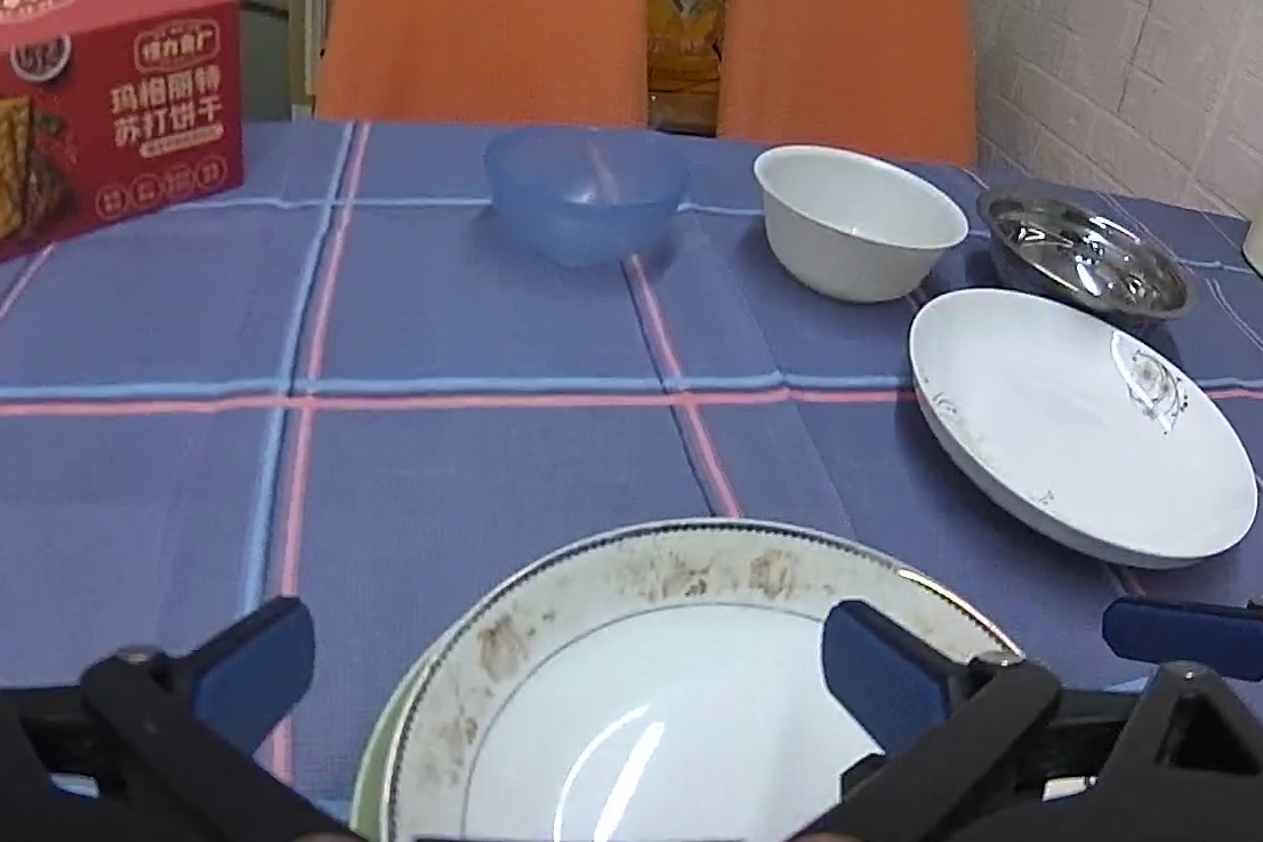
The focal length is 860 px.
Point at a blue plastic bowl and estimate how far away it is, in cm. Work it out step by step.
Position in the image: (614, 211)
Endpoints: (491, 194), (681, 199)
Span in the image = sqrt((681 - 491)^2 + (199 - 194)^2) = 190 px
Real span: about 8.8 cm
Depth = focal length * real span / span in the image = 860 * 8.8 / 190 = 39.8 cm
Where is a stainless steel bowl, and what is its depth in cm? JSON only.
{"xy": [1084, 242], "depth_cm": 45.4}
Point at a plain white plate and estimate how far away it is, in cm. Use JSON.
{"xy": [1078, 428], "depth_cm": 35.0}
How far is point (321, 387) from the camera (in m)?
0.315
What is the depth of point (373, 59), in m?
0.877
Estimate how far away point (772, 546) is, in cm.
23.7
